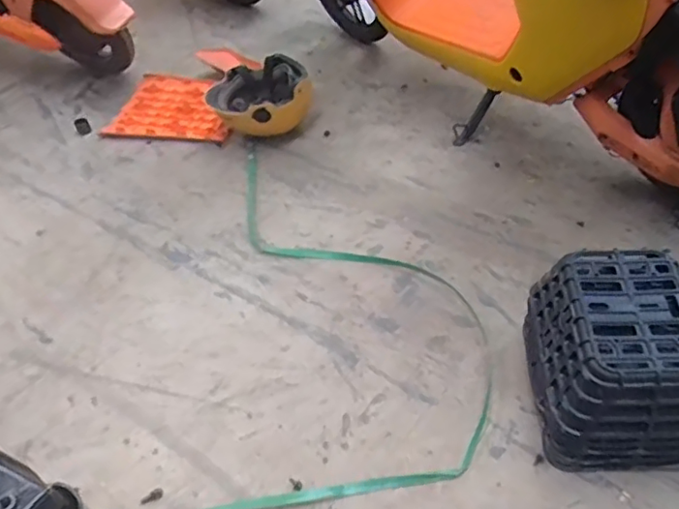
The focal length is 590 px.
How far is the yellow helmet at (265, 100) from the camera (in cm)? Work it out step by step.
Edges: (204, 95), (312, 95)
Actual span ≈ 27.1 cm
Apparent span = 312 − 204 = 108 px
Distance = focal length × actual span ÷ apparent span = 590 × 27.1 ÷ 108 = 148.0 cm
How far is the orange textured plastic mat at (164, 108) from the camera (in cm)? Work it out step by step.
Edges: (102, 128), (228, 137)
Actual span ≈ 33.6 cm
Apparent span = √((228 − 102)² + (137 − 128)²) = 126 px
Distance = focal length × actual span ÷ apparent span = 590 × 33.6 ÷ 126 = 157.3 cm
